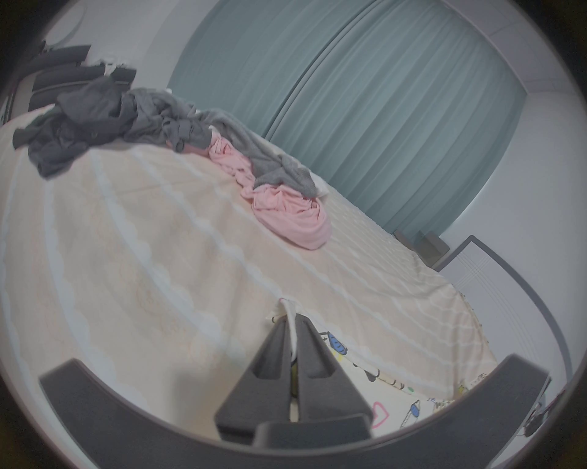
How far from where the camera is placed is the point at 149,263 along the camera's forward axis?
10.5 cm

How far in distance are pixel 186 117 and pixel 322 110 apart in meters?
1.090

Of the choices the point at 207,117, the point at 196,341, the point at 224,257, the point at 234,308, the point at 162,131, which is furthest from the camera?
the point at 207,117

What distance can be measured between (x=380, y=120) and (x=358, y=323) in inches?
51.88

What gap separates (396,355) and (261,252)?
255 mm

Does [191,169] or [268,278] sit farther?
[191,169]

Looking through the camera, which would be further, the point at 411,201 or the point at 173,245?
the point at 411,201

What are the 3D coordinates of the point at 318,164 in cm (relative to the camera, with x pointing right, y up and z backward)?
(20.3, 54.5, -116.3)

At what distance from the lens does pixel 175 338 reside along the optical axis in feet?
0.265

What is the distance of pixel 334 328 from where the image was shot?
0.165 metres

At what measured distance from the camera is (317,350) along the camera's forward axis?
0.063 m

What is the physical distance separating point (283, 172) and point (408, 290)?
18.21 inches

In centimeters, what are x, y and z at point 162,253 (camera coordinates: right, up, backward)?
(-11.8, -1.7, -11.8)

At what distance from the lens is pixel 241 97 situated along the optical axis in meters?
1.037

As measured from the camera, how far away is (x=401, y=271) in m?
0.495

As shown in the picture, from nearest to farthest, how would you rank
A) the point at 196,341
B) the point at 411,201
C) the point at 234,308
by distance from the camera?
1. the point at 196,341
2. the point at 234,308
3. the point at 411,201

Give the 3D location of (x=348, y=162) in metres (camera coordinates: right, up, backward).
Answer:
(0.424, 0.545, -1.105)

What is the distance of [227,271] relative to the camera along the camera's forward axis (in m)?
0.148

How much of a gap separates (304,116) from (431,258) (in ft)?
4.841

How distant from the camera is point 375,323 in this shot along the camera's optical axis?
0.211 meters

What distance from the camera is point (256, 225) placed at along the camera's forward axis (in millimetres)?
232

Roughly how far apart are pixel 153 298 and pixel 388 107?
147.3 cm

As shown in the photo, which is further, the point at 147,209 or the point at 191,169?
the point at 191,169
